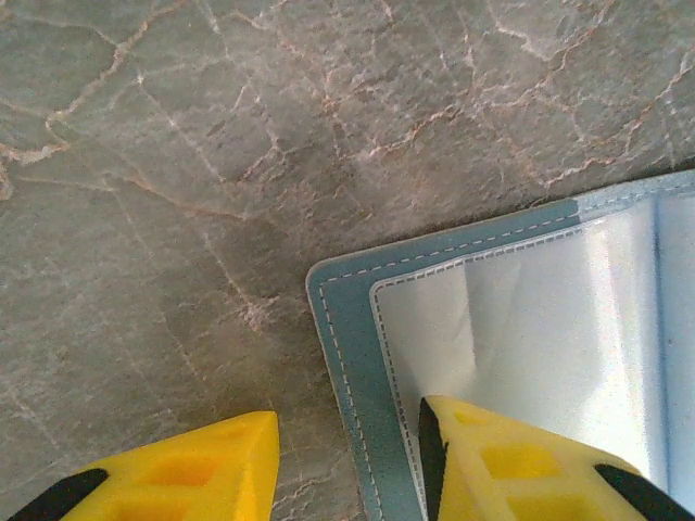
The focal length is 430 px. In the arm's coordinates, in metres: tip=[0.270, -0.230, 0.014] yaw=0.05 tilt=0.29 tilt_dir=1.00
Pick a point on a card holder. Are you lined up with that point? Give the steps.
Card holder: pixel (521, 315)
Going straight down, the gripper lands at: (345, 411)
Error right in the picture: about 0.041 m
Error up in the picture: about 0.021 m
Picture right, in the arm's axes = (cos(yaw), sin(yaw)) = (cos(0.05), sin(0.05)) = (0.999, 0.050)
Picture up, in the arm's axes = (-sin(yaw), cos(yaw)) = (-0.050, 0.999)
Move = error right * picture right + error up * picture up = 0.041 * (0.999, 0.050) + 0.021 * (-0.050, 0.999) = (0.040, 0.023) m
Target = tip + move = (0.270, -0.230) + (0.040, 0.023) = (0.310, -0.207) m
Length of the move = sqrt(0.040^2 + 0.023^2) = 0.046 m
Lined up (within 0.02 m)? 0.046 >= 0.02, so no
